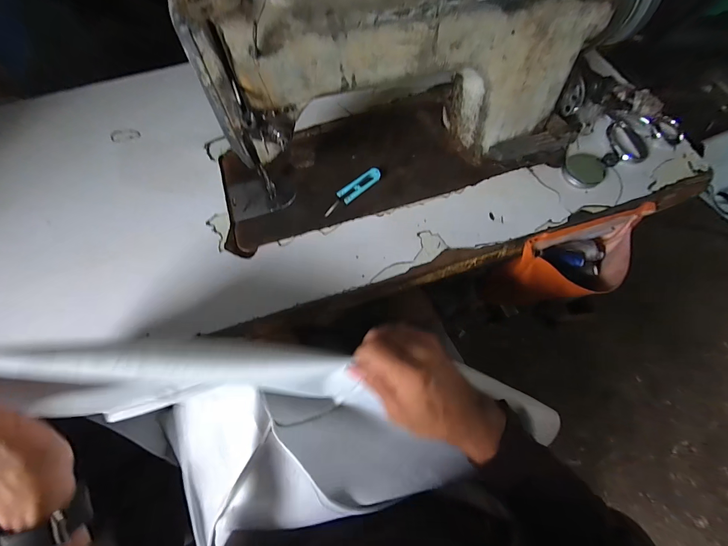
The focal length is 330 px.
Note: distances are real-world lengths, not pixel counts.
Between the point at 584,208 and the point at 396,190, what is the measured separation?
0.258 metres

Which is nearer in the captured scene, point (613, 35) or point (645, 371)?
point (613, 35)

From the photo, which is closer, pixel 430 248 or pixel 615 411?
pixel 430 248

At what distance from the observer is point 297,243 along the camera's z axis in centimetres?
43.4

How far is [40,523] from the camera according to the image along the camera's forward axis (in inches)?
10.19

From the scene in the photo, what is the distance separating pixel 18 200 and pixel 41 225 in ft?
0.229

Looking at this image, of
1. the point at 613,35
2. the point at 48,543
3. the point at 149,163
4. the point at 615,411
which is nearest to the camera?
the point at 48,543

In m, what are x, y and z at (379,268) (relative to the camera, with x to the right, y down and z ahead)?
(0.019, -0.005, 0.416)

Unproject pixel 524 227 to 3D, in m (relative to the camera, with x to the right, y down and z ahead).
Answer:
(0.214, -0.061, 0.436)

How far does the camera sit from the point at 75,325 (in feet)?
1.200

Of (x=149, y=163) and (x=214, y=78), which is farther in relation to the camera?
(x=149, y=163)

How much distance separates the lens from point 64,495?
0.275 metres

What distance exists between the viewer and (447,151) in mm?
506

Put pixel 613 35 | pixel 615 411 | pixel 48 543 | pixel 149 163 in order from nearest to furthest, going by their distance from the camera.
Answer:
pixel 48 543, pixel 613 35, pixel 149 163, pixel 615 411

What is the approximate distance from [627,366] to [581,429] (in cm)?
28.0

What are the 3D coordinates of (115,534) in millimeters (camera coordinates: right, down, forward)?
(-569, 599, 749)

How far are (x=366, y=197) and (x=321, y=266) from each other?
12.3 cm

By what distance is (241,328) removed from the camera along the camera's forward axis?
0.398 meters

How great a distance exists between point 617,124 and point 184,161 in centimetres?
66.7

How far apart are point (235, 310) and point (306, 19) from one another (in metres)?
0.302

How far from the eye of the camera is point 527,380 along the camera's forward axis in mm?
1100

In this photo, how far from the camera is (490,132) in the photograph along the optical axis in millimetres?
434

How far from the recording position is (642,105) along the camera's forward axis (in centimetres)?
49.9
